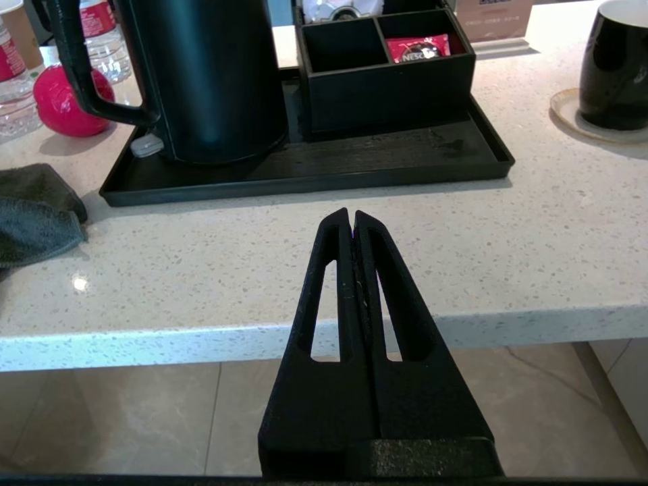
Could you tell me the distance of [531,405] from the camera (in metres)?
1.074

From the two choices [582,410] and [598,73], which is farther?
[582,410]

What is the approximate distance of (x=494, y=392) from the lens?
1.101 m

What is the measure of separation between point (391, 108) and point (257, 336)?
10.82 inches

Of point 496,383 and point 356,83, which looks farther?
point 496,383

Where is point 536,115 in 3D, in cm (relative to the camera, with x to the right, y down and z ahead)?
(22.0, -13.1, 45.5)

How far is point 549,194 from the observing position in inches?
14.45

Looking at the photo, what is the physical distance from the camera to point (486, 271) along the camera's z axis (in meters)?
0.317

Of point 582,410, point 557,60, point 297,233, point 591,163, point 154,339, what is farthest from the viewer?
point 582,410

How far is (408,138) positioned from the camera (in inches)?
16.99

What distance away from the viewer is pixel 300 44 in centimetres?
44.0

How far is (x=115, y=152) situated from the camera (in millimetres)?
440

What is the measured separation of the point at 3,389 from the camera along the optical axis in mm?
1194

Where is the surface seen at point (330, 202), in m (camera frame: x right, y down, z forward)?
(0.006, -0.034, 0.368)

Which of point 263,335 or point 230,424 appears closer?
point 263,335

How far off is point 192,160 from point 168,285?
0.139 meters

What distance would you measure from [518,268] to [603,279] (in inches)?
2.15

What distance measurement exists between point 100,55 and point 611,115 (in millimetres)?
595

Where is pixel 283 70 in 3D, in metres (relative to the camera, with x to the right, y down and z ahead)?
(-0.049, -0.209, 0.531)

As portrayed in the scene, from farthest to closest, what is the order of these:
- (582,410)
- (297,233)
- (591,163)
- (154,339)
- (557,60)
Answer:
1. (582,410)
2. (557,60)
3. (591,163)
4. (297,233)
5. (154,339)

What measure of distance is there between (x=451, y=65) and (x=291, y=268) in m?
0.259

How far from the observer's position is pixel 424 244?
1.109 feet

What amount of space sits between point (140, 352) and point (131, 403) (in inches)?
39.23
